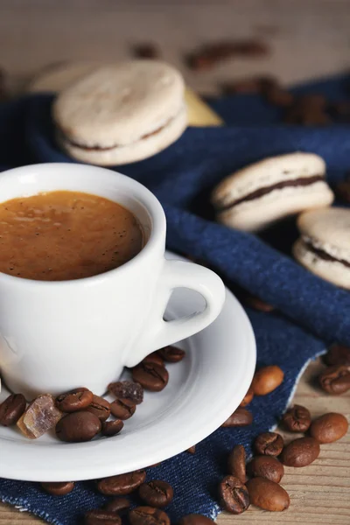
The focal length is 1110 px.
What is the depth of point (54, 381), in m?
0.29
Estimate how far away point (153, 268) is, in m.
0.28
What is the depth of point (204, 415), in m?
0.28
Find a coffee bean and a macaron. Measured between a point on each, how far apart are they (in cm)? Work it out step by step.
Coffee bean: at (122, 484), depth ≈ 27.7 cm
Macaron: at (121, 112), depth ≈ 35.7 cm
Offset across the image ≈ 10.3 cm
Depth offset = 35.7 - 27.7 = 8.0 cm
Straight-line distance = √(offset across the image² + depth offset²) = √(10.3² + 8.0²) = 13.0 cm
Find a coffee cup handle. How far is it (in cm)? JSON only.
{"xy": [185, 323], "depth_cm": 29.5}
